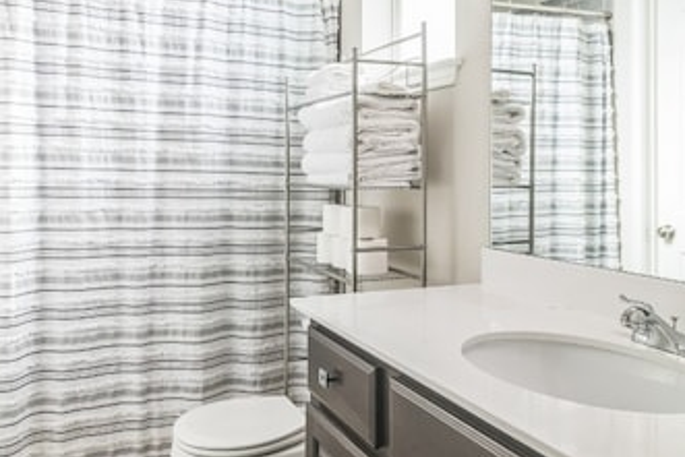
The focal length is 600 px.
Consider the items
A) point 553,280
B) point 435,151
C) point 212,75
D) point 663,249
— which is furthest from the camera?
point 212,75

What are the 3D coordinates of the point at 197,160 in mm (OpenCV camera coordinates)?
(-552, -262, 2231)

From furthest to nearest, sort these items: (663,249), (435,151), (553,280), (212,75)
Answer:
(212,75) > (435,151) > (553,280) > (663,249)

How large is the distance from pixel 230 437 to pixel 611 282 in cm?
112

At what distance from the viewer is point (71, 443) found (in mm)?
2128

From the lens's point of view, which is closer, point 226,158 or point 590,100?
point 590,100

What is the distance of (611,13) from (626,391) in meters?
0.80

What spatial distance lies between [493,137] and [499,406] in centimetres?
95

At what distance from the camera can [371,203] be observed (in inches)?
86.5

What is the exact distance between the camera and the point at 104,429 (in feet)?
7.14

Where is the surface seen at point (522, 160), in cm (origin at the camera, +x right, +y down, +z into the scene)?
(46, -18, 158)

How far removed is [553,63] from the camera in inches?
58.9

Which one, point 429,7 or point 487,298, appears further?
point 429,7

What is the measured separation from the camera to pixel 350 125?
177 cm

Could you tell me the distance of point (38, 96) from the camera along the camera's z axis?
6.43 ft

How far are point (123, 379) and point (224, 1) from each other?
1.46 m

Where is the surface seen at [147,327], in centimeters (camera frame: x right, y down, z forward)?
(-73, 36, 222)

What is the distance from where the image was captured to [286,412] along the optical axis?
6.43ft

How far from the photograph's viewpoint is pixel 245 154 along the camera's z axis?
2.31m

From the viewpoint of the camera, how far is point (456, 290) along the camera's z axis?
1.63 meters

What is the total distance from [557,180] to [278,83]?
48.9 inches

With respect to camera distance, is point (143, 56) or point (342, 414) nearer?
point (342, 414)

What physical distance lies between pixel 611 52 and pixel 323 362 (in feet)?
3.09
